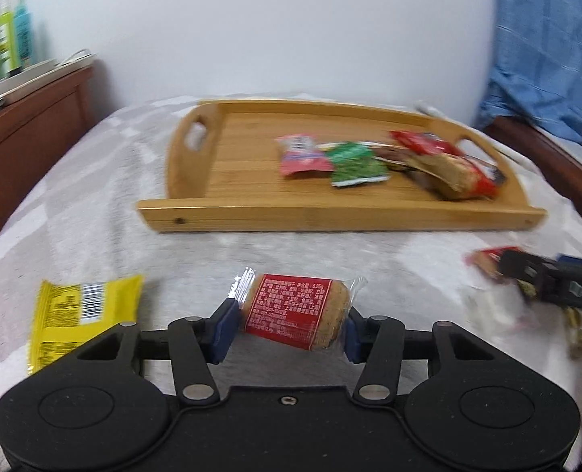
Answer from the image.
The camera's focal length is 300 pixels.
In this image, which is closer: the red label at (296, 311) or the green packet at (355, 164)? Format: JSON
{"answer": "red label"}

Length of the straight line joining the red nut bag at (451, 172) and the spot at pixel (237, 148)? (in cm) Format: JSON
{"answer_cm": 21.2}

For my depth test, please say which of the wooden tray at (330, 216) and the spot at pixel (242, 137) is the farther object. Format: JSON
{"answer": "spot at pixel (242, 137)"}

At what distance from the camera does the red nut bag at (451, 172) appear? (in cm) Format: JSON
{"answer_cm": 23.5}

Please estimate how far the yellow snack packet at (77, 313) lies from the wooden tray at (330, 216). (in cm) Format: JSON
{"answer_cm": 18.0}

Of the yellow snack packet at (77, 313) and the grey-and-white towel at (89, 204), which one is farther from the camera? Format: JSON
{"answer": "grey-and-white towel"}

From the camera's viewpoint, is the pink packet at (302, 156) closer in than the spot at pixel (177, 53)? Format: JSON
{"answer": true}

Which is the more faraway one, the spot at pixel (417, 366) or the spot at pixel (298, 3)? Format: JSON
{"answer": "spot at pixel (298, 3)"}

